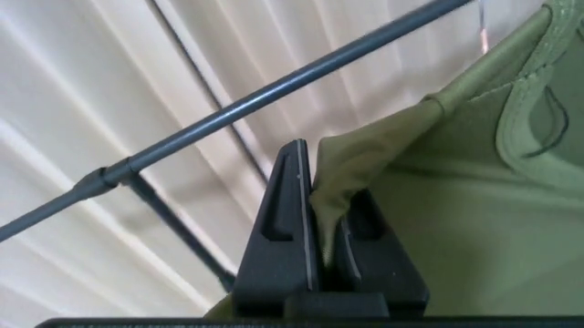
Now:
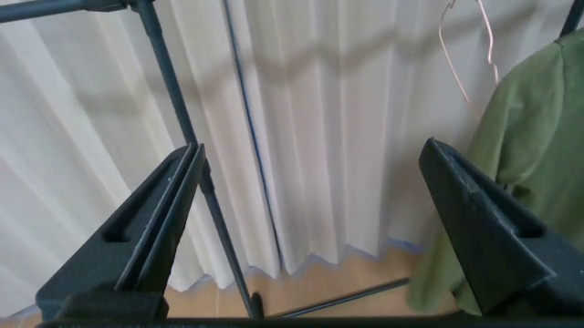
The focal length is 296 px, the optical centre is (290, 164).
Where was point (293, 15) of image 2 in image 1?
[291, 92]
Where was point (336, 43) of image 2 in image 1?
[344, 103]
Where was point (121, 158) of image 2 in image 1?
[173, 252]
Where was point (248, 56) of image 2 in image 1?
[258, 144]
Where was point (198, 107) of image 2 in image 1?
[228, 192]
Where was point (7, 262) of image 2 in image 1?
out of view
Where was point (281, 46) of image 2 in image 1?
[289, 121]
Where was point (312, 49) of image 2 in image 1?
[321, 117]
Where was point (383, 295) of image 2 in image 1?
out of view
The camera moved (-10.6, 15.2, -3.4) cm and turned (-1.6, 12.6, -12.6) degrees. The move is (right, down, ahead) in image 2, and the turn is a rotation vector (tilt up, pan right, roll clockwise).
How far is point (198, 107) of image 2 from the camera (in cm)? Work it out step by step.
Match in image 1: (228, 192)
Lens distortion: small
With the camera's turn undone = (228, 192) rotated by (1.6, -12.6, 12.6) degrees = (152, 163)
Disparity in y = 163 - 107 = 56 px
Pixels from centre = 163 - 164 = -1 px
Depth = (focal length * move down - pixels from centre * move ahead) / disparity = (296 * 15.2 - (-1) * (-3.4)) / 56 = (4499.2 - 3.4) / 56 = 4495.8 / 56 = 80.3 cm
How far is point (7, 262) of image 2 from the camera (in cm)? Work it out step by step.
Match in image 1: out of view, so can't triangulate
Depth ~ 98.4 cm
